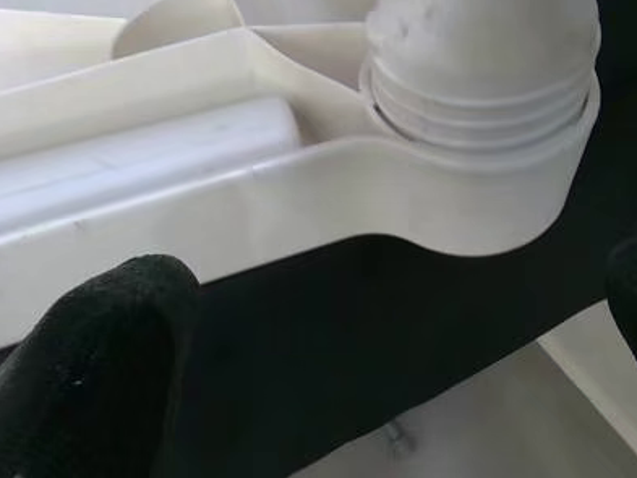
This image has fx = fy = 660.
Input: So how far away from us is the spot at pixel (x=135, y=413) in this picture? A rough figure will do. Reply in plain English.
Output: 77 millimetres.
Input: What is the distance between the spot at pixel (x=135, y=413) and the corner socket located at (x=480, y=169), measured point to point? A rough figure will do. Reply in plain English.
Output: They're about 93 millimetres apart.
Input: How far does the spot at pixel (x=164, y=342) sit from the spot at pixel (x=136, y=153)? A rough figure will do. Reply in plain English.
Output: Just about 68 millimetres.
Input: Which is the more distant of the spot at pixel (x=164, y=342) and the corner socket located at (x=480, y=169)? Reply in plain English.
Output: The more distant is the corner socket located at (x=480, y=169).
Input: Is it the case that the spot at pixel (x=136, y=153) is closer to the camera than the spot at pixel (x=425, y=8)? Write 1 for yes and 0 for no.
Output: 0
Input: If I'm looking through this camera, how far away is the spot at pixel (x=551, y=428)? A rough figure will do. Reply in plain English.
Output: Its depth is about 845 millimetres.
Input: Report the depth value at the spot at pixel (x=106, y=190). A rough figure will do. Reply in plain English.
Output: Its depth is about 138 millimetres.
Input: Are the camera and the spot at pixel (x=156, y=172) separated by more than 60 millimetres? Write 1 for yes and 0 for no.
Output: 1
